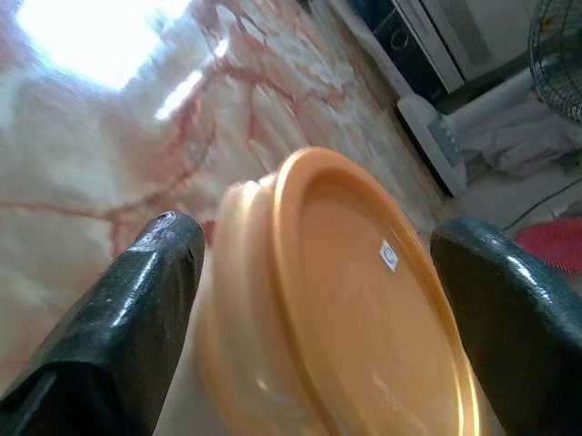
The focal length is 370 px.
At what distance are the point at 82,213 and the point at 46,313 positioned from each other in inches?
1.44

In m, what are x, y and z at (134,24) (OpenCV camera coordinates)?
(-0.084, -0.102, 0.193)

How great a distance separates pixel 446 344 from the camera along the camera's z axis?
175 mm

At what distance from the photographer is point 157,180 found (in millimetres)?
160

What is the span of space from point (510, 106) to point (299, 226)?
984 mm

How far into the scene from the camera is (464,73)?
1046 mm

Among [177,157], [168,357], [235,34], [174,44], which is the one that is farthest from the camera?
[235,34]

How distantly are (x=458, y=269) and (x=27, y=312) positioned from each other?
11.5cm

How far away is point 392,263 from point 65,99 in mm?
154

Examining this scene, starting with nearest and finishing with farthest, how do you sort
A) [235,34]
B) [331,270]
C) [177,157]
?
[331,270] < [177,157] < [235,34]

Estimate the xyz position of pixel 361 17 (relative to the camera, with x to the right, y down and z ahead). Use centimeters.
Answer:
(17.3, -50.4, 92.4)

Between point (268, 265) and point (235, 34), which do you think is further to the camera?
point (235, 34)

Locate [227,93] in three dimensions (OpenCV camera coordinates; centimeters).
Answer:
(-4.2, -7.9, 23.6)

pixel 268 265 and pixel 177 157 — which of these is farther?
pixel 177 157

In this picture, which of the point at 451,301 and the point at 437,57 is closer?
the point at 451,301

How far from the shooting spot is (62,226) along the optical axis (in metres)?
0.12

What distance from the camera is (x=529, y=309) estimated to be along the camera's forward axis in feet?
0.21

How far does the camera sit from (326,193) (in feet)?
0.47

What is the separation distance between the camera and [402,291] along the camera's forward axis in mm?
167

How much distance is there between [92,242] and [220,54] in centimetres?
17.5

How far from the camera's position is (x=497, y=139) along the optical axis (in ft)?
3.11

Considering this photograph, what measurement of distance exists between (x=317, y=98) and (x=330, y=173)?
0.25m

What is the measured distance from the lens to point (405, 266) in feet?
0.59
